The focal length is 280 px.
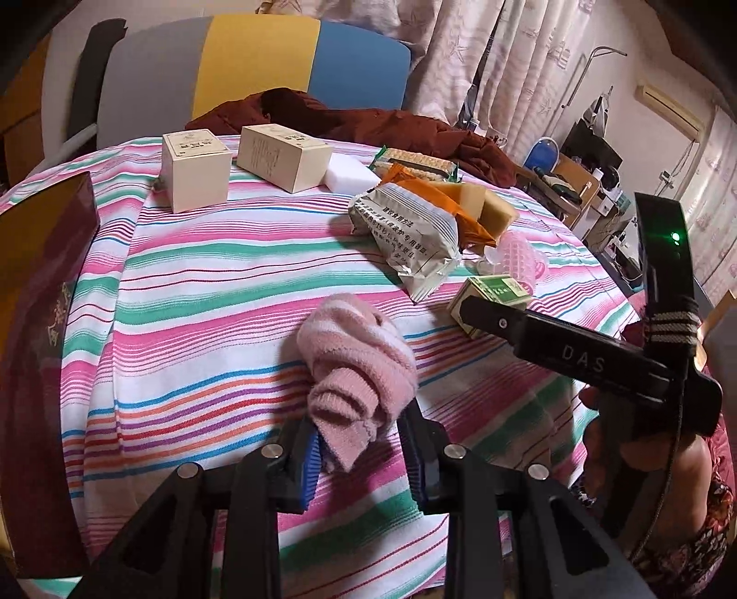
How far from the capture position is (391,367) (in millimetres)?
99

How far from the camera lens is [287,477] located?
0.071 meters

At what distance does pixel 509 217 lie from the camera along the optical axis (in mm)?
251

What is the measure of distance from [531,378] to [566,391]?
1.79 inches

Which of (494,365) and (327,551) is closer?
(327,551)

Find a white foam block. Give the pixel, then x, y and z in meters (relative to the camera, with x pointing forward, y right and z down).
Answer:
(353, 173), at (0.279, -0.010, -0.162)

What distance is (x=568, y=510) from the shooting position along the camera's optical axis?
4.6cm

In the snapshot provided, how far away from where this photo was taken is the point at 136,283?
0.128 meters

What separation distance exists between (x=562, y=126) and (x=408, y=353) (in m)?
2.483

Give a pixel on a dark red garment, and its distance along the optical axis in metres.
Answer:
[369, 120], 0.518 metres

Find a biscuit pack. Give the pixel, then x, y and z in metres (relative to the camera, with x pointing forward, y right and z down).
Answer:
(415, 161), at (0.304, 0.065, -0.196)

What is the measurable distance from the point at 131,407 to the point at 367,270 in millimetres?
171

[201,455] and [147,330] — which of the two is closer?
[201,455]

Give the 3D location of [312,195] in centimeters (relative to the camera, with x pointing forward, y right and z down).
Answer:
(26.0, -5.0, -12.6)

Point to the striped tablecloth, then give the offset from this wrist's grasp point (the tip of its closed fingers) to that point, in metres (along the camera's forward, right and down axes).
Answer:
(207, 300), offset (0.013, -0.087, -0.047)

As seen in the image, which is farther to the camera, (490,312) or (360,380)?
(490,312)

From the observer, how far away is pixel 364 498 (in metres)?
0.105

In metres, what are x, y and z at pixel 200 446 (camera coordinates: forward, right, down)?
(0.096, -0.068, 0.052)

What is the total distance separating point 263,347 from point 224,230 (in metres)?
0.108

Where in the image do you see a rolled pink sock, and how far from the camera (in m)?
[357,364], 0.098 m

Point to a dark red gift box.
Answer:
[42,323]

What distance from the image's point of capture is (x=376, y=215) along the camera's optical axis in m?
0.198

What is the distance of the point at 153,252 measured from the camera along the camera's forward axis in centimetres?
14.8
